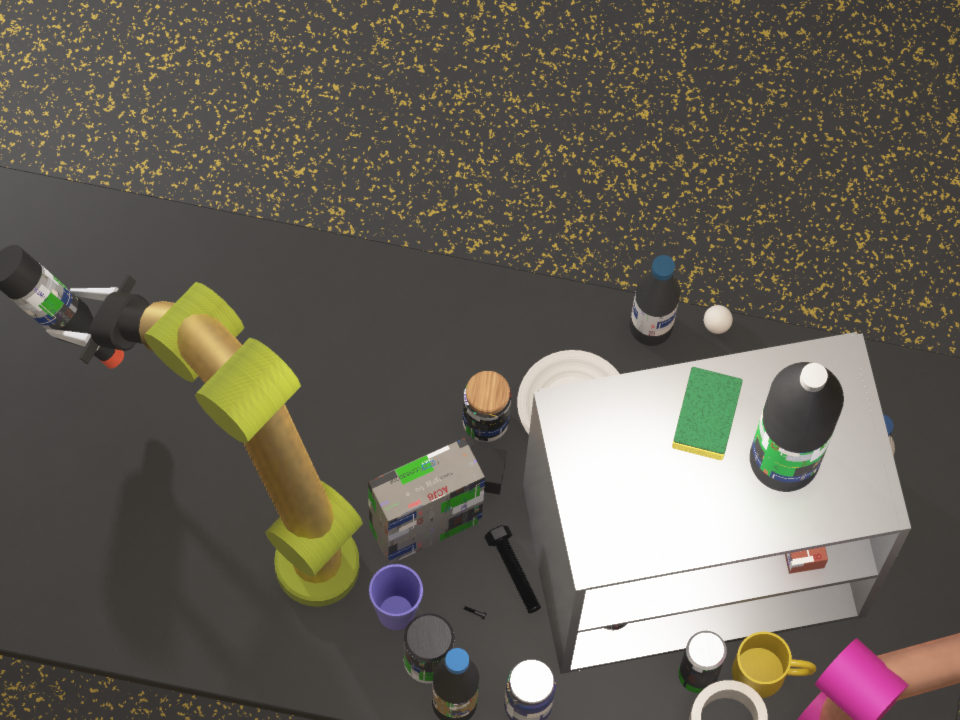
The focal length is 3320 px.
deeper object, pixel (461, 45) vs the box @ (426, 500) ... Pixel (461, 45)
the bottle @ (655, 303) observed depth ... 4.46 m
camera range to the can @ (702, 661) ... 4.31 m
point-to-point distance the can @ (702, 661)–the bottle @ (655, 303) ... 0.49 m
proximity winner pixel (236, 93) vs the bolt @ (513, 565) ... The bolt @ (513, 565)
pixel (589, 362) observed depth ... 4.58 m
